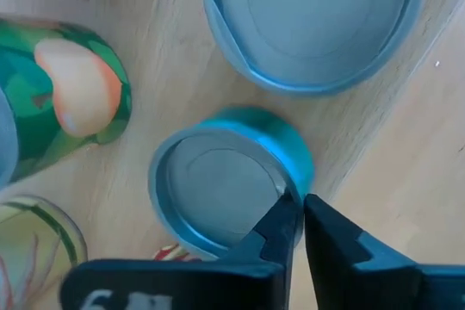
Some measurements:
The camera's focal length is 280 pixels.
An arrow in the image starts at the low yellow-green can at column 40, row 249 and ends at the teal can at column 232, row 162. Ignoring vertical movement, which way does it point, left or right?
right
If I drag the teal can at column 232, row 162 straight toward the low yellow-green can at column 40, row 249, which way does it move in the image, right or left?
left
